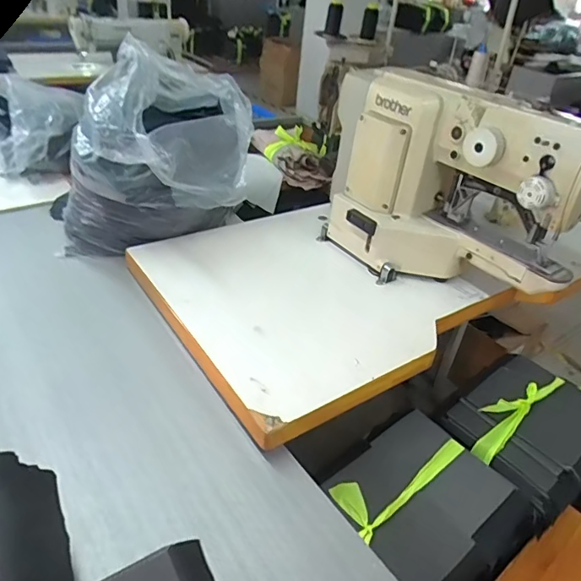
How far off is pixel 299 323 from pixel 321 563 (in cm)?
41.9

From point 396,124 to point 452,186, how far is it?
174 millimetres

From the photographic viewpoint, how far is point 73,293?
959mm

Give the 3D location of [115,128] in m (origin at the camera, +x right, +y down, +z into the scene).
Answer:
(-0.319, -0.294, 0.868)

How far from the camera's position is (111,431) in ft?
2.33

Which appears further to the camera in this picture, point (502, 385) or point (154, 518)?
point (502, 385)

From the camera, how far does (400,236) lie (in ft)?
3.29

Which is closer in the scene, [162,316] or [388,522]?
[388,522]

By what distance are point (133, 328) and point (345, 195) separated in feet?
1.76

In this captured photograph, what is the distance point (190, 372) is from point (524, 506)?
628 millimetres

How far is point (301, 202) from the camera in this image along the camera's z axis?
1563 millimetres

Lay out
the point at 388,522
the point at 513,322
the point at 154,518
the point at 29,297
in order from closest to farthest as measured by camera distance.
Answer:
the point at 154,518
the point at 388,522
the point at 29,297
the point at 513,322

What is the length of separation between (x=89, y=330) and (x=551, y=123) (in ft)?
2.83

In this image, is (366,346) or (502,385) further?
(502,385)

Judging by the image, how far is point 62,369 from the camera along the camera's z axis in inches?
31.57

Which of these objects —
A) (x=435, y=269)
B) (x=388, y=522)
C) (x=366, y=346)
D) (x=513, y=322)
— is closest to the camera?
(x=388, y=522)

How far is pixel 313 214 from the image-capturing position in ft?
4.09

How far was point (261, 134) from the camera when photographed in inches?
65.02

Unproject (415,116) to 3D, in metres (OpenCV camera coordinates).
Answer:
(0.236, -0.330, 0.904)

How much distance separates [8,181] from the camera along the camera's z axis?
1.31 metres

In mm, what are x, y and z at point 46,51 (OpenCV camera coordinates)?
(-1175, -1147, 2296)

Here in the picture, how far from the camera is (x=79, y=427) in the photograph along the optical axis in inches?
28.15

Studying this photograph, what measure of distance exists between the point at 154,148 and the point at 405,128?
1.555 ft
